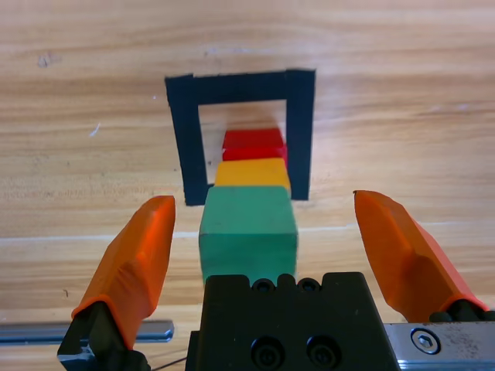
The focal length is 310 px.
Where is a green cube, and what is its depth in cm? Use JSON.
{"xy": [248, 231], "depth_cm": 12.2}
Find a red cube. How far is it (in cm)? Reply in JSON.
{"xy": [260, 143], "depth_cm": 19.7}
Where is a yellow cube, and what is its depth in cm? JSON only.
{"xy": [265, 171], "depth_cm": 17.1}
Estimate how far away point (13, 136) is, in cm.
22.7
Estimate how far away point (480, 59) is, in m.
0.20
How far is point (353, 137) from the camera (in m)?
0.23
